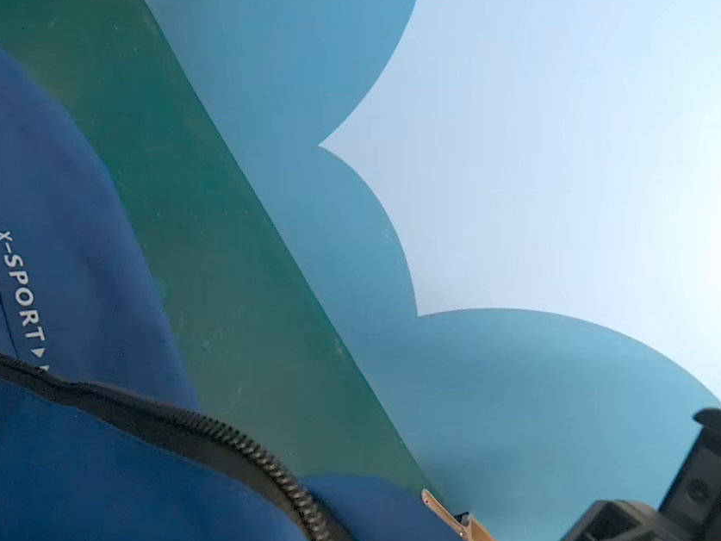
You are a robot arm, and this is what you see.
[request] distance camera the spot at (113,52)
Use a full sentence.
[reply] Measured from the camera, the spot at (113,52) is 21.2 inches away.
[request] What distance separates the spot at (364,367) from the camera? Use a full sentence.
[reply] Measured from the camera, the spot at (364,367) is 27.9 inches away.
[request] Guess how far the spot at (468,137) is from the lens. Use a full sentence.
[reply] Along the camera's viewing axis, the spot at (468,137) is 24.2 inches out.
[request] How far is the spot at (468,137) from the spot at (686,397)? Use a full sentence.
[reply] The Euclidean distance from the spot at (468,137) to the spot at (686,397) measures 13.6 inches.
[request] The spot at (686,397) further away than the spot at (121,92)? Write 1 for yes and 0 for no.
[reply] 1
